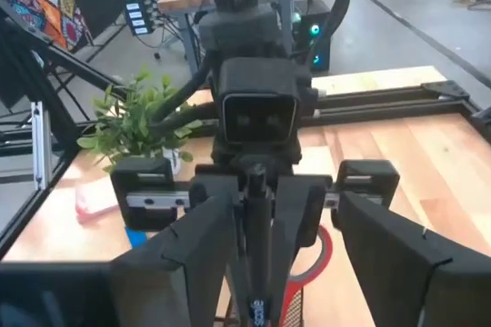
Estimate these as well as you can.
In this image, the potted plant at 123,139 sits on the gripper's left.
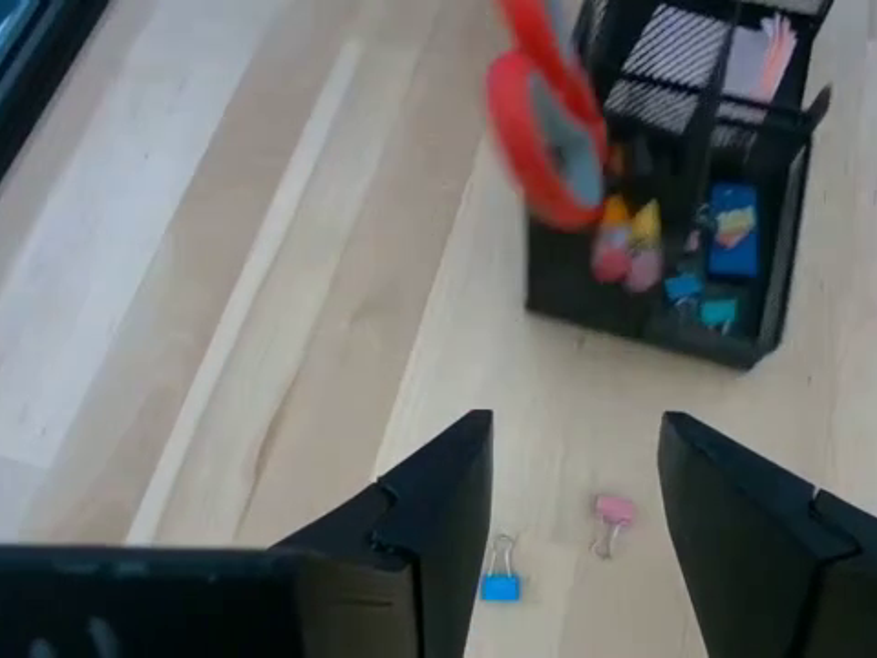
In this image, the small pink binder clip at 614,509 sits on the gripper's right.
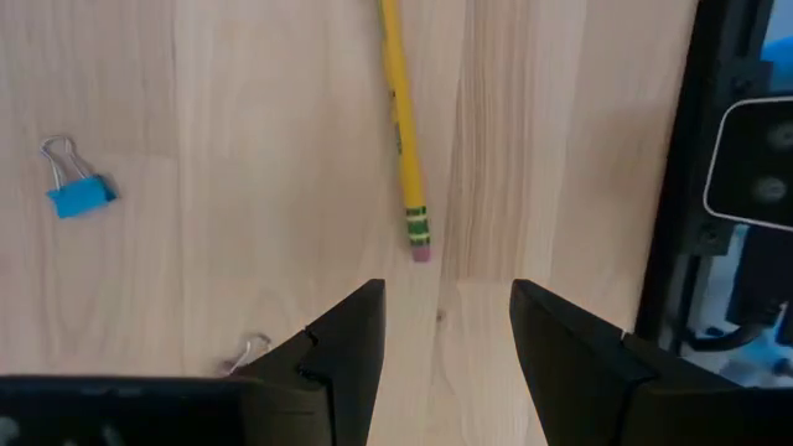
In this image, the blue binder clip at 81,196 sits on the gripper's left.
